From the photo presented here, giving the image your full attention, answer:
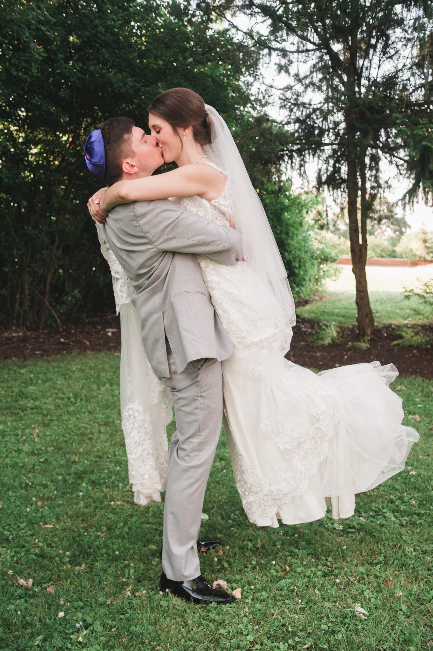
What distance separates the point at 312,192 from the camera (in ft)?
25.4

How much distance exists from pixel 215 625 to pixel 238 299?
1.49 meters

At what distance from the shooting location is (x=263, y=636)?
7.36 ft

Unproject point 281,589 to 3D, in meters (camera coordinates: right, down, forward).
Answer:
(0.33, 1.33, 2.55)

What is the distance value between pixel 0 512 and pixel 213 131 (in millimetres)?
2726

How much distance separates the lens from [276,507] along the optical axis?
8.26 feet

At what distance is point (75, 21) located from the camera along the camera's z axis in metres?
6.10

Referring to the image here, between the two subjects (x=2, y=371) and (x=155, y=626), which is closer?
(x=155, y=626)

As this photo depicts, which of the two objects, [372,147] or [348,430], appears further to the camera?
[372,147]

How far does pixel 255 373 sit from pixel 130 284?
2.54 feet

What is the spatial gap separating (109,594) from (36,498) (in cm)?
125

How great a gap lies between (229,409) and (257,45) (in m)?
5.73

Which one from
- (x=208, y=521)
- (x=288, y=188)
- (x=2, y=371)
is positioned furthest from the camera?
(x=288, y=188)

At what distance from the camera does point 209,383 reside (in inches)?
91.8

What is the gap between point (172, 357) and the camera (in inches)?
92.4

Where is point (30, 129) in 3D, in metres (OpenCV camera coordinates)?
(-2.68, -2.82, 7.33)

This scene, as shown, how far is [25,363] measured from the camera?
22.2 ft

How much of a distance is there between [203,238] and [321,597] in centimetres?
181

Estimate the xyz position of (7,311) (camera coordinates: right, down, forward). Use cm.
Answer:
(-339, -23, 826)

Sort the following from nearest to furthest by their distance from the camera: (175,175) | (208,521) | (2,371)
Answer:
(175,175) → (208,521) → (2,371)

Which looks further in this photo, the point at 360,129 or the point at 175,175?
the point at 360,129

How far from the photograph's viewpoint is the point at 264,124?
6.67 meters

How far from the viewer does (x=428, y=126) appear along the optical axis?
5578mm
